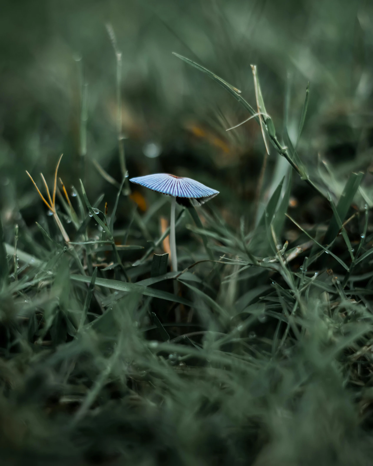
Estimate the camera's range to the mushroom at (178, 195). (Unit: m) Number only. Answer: 0.11
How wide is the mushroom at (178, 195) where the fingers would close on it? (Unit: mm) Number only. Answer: 23
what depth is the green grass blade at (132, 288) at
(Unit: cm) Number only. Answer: 11
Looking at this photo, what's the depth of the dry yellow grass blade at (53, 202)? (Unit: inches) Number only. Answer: 5
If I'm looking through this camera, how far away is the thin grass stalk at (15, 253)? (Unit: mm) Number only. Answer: 118
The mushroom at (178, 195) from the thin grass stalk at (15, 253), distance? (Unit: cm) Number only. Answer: 4
